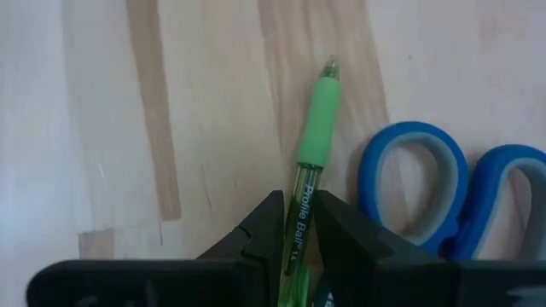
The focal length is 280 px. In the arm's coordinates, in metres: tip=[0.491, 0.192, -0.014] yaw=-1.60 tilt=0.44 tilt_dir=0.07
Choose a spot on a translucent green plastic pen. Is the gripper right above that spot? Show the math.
Translucent green plastic pen: pixel (309, 162)
Spot straight below the gripper: (301, 202)
Gap right in the image ~ 0.003 m
Gap up in the image ~ 0.015 m
Image right, in the arm's axes = (cos(yaw), sin(yaw)) = (cos(-1.60), sin(-1.60)) = (-0.029, -1.000)
Image up, in the arm's axes = (-sin(yaw), cos(yaw)) = (1.000, -0.029)
Move = gap right * image right + gap up * image up = 0.003 * (-0.029, -1.000) + 0.015 * (1.000, -0.029) = (0.015, -0.003) m
Goal = tip + move = (0.491, 0.192) + (0.015, -0.003) = (0.506, 0.189) m
Length of the move = sqrt(0.015**2 + (-0.003)**2) = 0.015 m
Lined up (within 0.02 m)? 0.015 < 0.02, so yes
